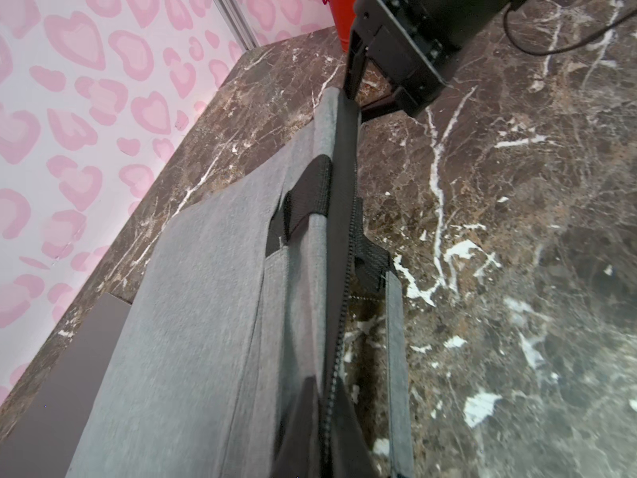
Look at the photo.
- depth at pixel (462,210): 23.9 cm
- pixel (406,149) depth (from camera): 29.8 cm
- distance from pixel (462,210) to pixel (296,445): 23.2 cm
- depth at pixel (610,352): 16.0 cm
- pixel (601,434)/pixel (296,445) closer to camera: pixel (296,445)
